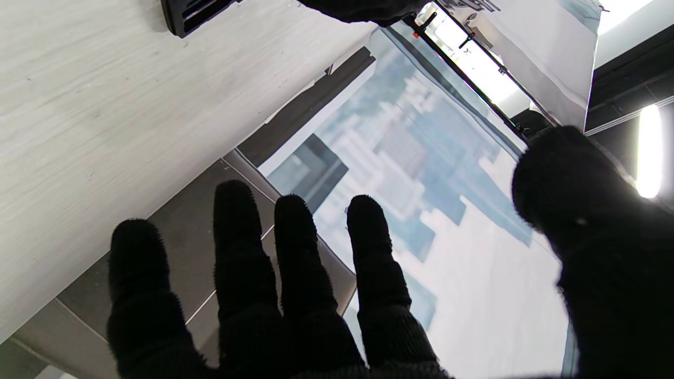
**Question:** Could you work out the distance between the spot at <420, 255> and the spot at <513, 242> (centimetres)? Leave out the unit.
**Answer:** 35.1

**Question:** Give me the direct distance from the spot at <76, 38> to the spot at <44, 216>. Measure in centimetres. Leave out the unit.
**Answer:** 15.8

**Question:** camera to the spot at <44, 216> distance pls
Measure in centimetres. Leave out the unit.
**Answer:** 22.3

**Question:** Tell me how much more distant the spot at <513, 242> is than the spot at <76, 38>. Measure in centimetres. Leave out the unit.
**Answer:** 70.0

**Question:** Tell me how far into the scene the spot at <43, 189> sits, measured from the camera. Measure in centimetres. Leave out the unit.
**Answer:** 20.2

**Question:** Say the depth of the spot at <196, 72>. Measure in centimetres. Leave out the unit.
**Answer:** 25.7

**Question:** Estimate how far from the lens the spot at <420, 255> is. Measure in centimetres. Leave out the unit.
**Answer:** 70.1

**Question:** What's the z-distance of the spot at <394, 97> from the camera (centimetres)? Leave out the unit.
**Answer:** 83.3

